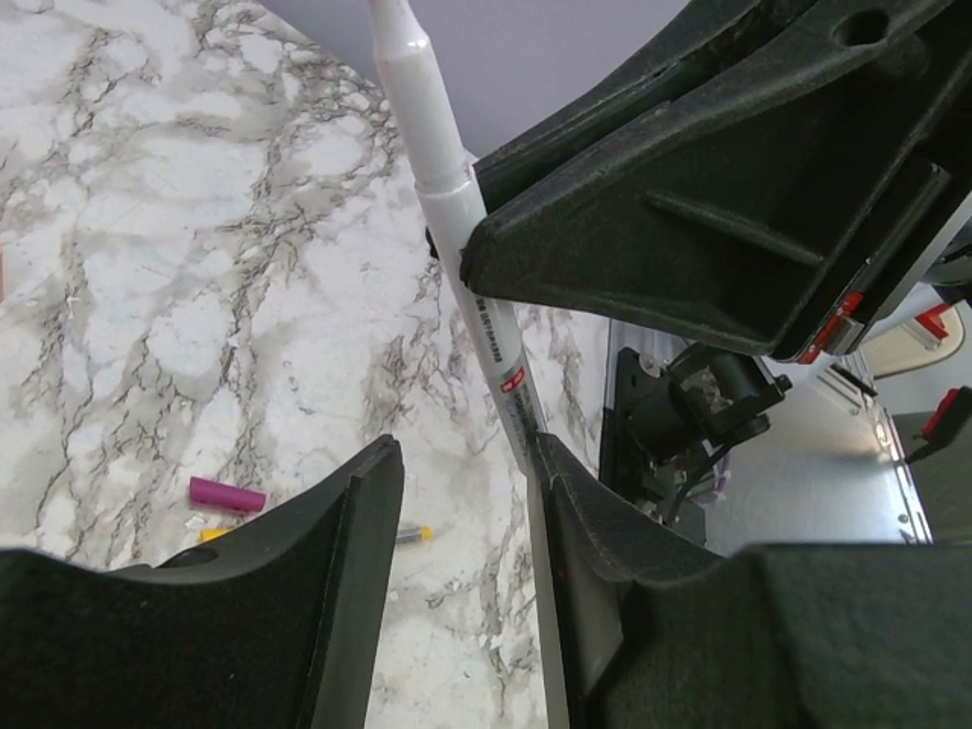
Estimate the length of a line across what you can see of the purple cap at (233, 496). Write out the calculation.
Physical size ≈ 4.0 cm
Endpoints: (190, 490), (265, 502)
Size in the image = √((265 − 190)² + (502 − 490)²) = 76 px
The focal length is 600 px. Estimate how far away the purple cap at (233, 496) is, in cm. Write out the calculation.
Depth = focal length × physical size / size in the image = 600 × 4.0 / 76 = 31.6 cm
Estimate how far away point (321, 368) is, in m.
0.418
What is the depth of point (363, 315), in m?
0.463
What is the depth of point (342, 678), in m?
0.090
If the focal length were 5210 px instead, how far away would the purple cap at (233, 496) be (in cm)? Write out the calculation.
Depth = focal length × physical size / size in the image = 5210 × 4.0 / 76 = 274.2 cm
